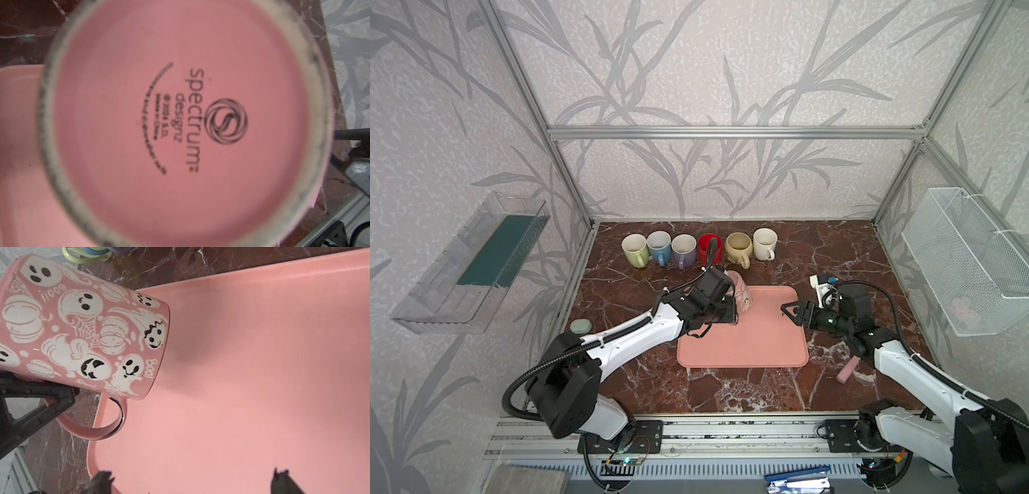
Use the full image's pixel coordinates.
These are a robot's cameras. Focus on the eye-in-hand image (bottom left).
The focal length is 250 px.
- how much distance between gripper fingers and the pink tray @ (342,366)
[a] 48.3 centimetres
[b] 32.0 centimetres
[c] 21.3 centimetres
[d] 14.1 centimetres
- d
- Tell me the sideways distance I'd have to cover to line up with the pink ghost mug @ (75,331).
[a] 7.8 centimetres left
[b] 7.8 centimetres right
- a
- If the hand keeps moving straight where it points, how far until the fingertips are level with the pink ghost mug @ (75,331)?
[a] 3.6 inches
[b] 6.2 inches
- a
